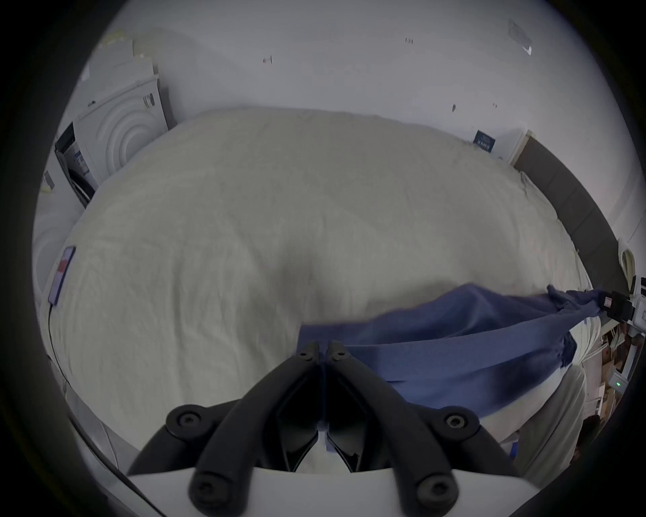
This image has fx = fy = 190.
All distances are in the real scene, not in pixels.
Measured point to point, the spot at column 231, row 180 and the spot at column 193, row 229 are 124 millimetres apart.
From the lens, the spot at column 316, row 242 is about 255 millimetres away.
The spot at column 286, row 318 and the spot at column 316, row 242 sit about 109 millimetres from each other.
